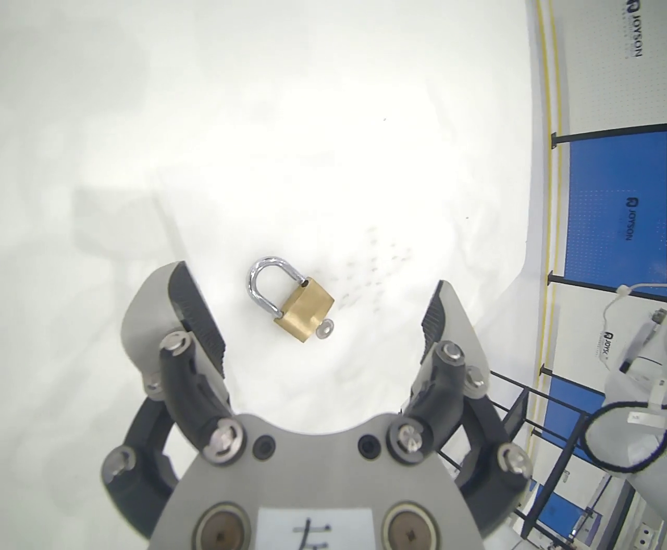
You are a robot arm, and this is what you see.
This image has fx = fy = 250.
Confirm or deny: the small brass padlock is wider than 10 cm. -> Nope
